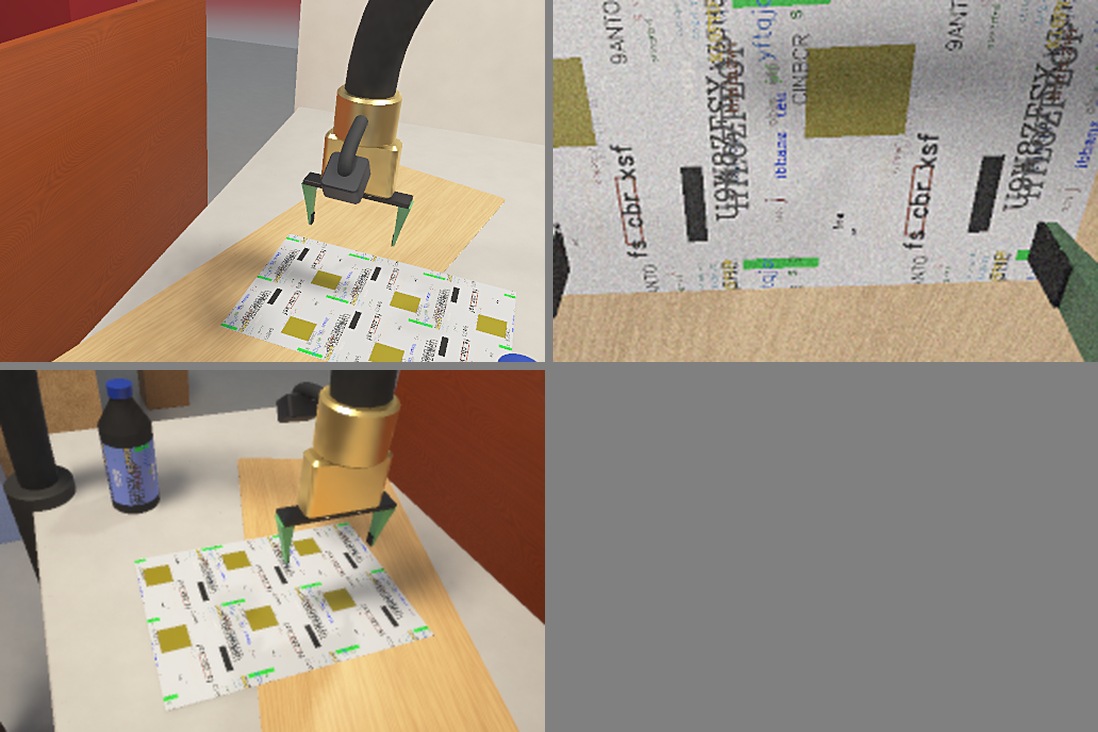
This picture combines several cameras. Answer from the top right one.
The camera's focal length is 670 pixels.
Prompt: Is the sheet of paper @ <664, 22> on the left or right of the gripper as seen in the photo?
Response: left

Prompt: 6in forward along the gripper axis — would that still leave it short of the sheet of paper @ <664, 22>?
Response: No.

